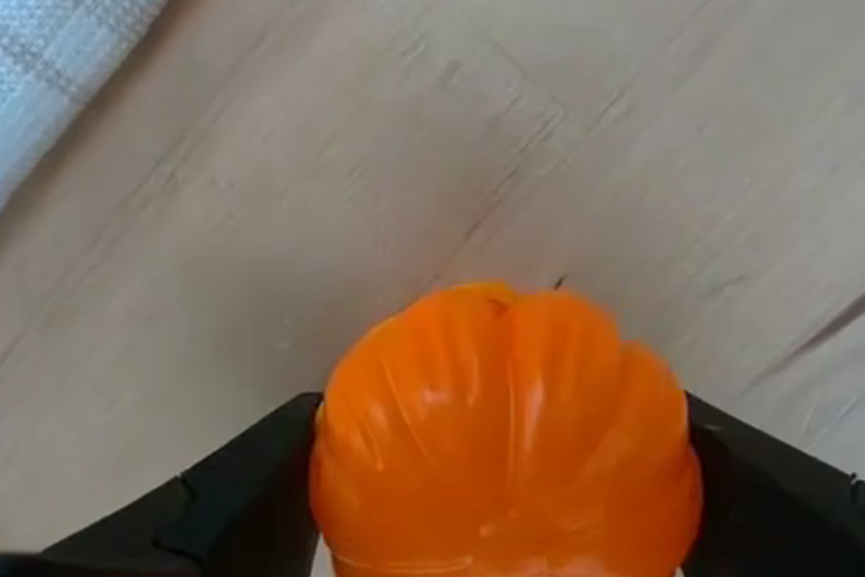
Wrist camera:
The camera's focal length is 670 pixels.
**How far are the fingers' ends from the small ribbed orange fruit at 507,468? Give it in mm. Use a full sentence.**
From the end effector fingertips to the small ribbed orange fruit at 507,468 it is 39 millimetres.

